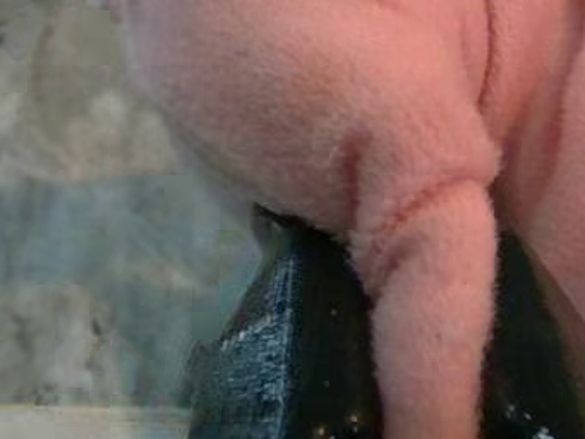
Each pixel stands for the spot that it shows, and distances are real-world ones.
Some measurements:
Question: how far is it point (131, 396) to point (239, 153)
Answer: About 0.76m

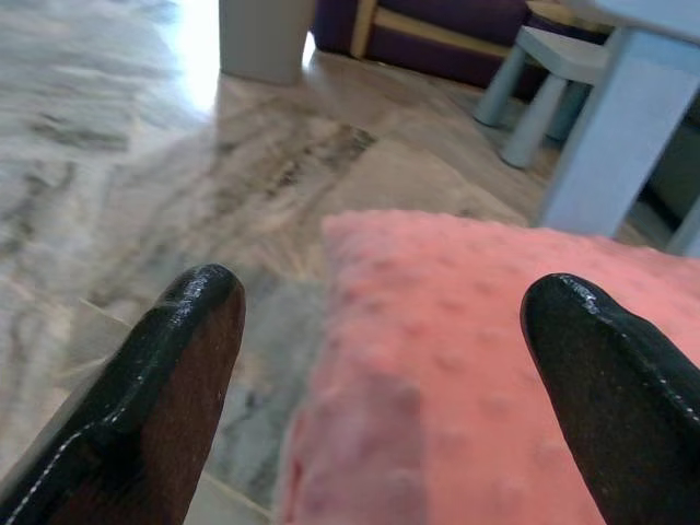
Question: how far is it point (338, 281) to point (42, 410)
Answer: About 0.44m

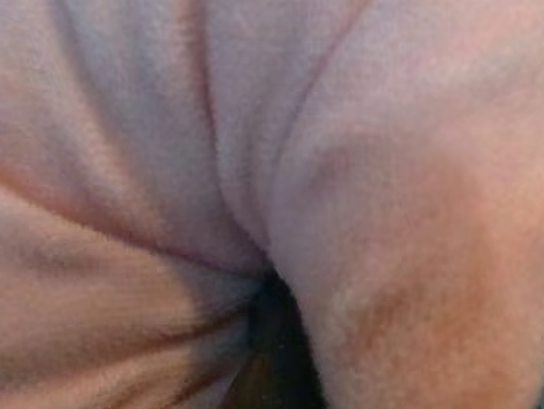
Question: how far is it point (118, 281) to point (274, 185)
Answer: About 0.03m

